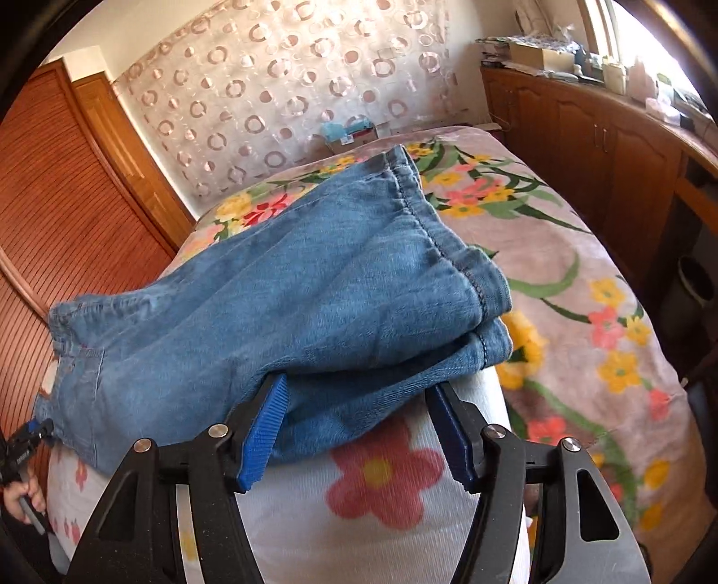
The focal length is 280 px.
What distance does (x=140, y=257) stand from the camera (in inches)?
37.22

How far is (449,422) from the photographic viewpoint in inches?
3.38

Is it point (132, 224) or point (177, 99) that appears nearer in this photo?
point (132, 224)

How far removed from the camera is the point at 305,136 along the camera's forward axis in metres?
1.572

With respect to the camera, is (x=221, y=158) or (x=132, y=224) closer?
(x=132, y=224)

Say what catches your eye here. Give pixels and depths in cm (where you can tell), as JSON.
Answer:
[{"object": "box", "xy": [350, 133], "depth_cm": 144.4}, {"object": "floral blanket", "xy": [560, 269], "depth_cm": 44.0}, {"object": "leg hems", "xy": [448, 251]}]

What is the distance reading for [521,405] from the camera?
33.3cm

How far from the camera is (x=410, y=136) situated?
3.500 ft

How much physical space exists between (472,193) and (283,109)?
56.59 inches

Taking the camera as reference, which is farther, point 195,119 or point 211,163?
point 211,163

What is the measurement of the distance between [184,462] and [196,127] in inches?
84.95

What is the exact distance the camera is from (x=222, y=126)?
1441mm

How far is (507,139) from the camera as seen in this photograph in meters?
1.330

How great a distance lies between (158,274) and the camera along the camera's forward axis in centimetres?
104.6

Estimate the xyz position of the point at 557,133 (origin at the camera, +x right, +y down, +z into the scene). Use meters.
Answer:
(0.924, -0.806, 0.843)

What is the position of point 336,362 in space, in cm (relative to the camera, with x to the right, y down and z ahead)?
(-0.8, 2.3, 11.6)

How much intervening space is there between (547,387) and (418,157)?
88.6 centimetres

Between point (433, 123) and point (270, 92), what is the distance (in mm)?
1063
